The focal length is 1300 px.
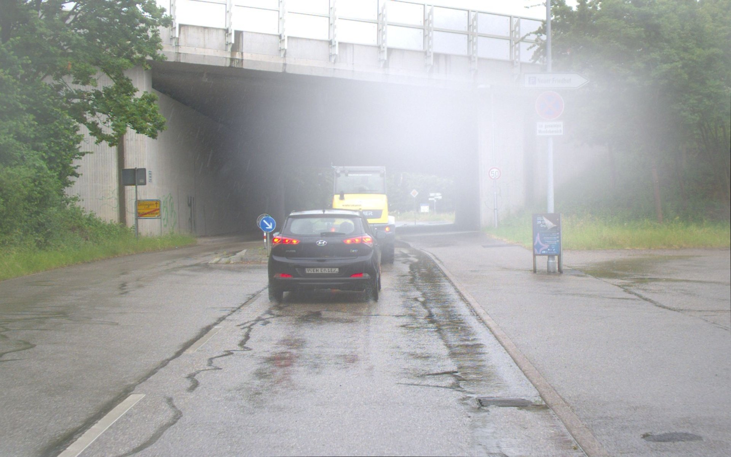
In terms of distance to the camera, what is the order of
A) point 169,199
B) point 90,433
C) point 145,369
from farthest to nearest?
point 169,199
point 145,369
point 90,433

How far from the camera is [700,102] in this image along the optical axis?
45858 mm

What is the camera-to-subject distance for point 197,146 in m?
62.6

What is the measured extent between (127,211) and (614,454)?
153 ft

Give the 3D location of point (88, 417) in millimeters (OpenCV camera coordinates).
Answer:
(-1950, 1360, 9247)

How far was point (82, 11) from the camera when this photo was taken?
139ft

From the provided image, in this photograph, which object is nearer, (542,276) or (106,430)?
(106,430)

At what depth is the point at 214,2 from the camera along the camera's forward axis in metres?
54.6

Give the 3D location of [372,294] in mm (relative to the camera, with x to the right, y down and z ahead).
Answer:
(149, 1062, 19693)

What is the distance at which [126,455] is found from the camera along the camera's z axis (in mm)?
7870

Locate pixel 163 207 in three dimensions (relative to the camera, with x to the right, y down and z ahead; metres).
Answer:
(-7.64, -0.62, 49.95)

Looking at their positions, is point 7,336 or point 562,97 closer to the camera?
point 7,336

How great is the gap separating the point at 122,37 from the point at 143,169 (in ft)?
22.9

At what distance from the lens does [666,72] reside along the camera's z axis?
45.0 meters

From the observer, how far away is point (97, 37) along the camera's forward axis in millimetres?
41632

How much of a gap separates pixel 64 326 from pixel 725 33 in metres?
39.0

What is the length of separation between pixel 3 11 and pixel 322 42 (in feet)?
62.8

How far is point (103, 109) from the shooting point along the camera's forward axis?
142ft

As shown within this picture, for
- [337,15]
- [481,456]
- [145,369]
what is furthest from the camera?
[337,15]

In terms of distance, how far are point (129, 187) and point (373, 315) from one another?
3661 centimetres

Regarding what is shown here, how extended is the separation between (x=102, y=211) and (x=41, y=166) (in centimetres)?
1752

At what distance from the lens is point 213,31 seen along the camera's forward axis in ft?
178

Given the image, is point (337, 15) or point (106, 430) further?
point (337, 15)
